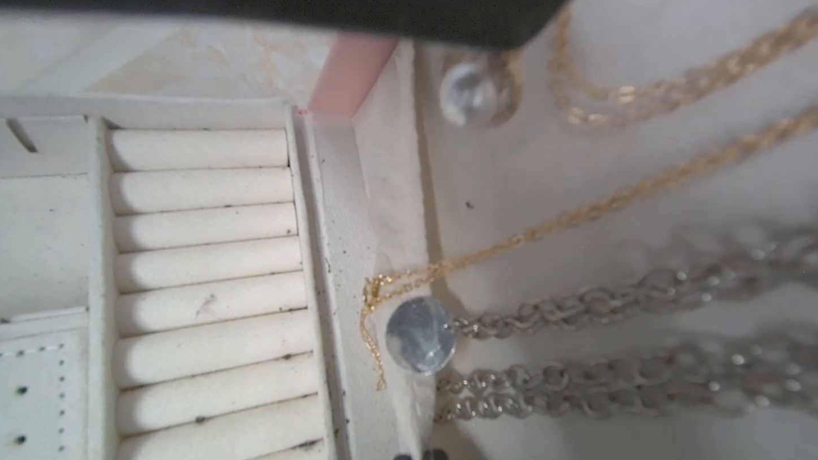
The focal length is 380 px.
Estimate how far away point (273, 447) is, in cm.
12.4
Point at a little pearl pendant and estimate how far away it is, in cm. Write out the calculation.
Pixel: (418, 326)
Edge pixels: (385, 336), (455, 336)
Size in pixels = 455 − 385 = 70 px
Physical size ≈ 1.7 cm
Depth = focal length × physical size / size in pixels = 380 × 1.7 / 70 = 9.2 cm
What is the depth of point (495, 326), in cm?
9.2
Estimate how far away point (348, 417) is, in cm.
12.4
